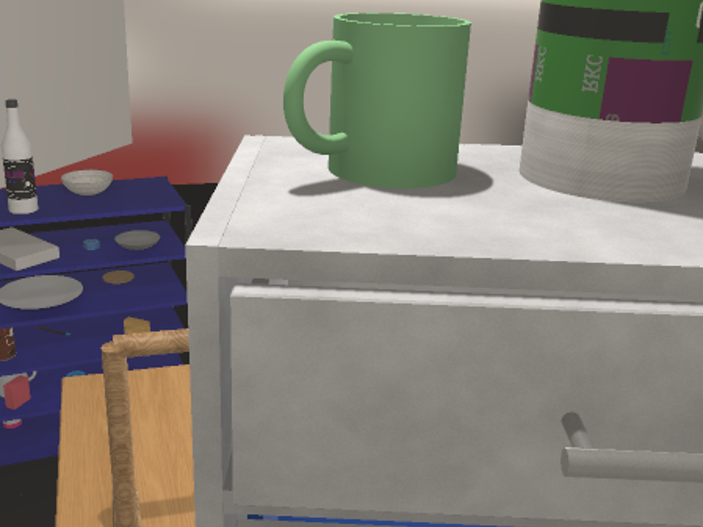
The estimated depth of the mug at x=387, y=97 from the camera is 0.394 m.
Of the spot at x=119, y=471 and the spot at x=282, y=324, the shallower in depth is the spot at x=282, y=324.
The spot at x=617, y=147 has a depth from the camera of 0.395 m.
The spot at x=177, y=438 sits 1.041 m from the camera.
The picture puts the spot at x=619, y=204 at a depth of 0.402 m.
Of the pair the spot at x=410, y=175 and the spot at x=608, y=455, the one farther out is the spot at x=410, y=175.
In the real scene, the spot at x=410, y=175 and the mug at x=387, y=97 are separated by 0.042 m, point to point.
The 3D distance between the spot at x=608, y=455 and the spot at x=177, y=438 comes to 0.818 m.
